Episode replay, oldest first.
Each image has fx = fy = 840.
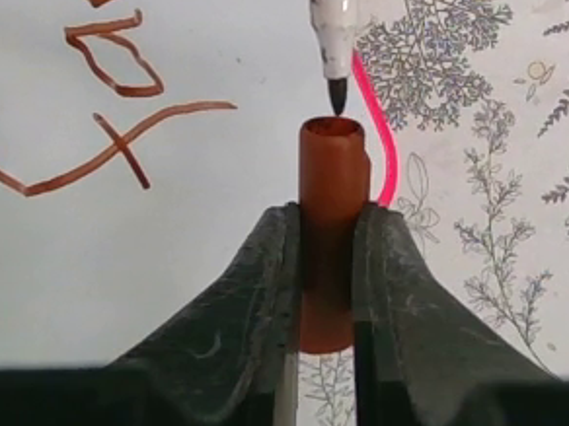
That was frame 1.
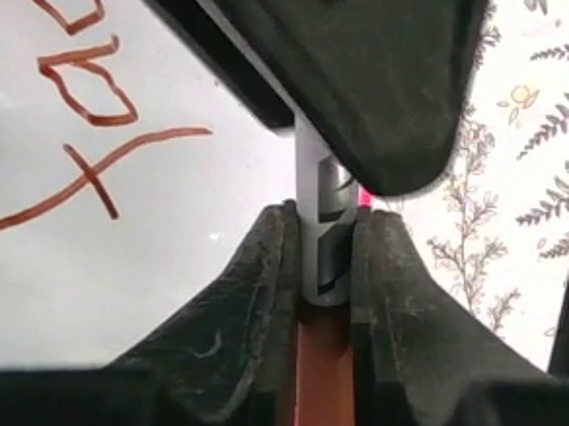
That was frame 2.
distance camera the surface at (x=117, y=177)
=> 25.9 cm
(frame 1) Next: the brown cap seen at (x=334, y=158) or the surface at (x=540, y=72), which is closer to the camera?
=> the brown cap seen at (x=334, y=158)
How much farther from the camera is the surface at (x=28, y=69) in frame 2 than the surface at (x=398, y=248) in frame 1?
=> 12.2 cm
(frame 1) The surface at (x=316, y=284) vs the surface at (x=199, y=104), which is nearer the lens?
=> the surface at (x=316, y=284)
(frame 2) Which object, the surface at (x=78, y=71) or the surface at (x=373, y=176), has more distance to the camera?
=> the surface at (x=78, y=71)
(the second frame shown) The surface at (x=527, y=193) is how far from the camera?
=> 35.9 cm
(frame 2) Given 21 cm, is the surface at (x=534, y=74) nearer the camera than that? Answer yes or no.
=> no
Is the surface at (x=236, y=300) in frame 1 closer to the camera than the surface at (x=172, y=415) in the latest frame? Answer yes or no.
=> no
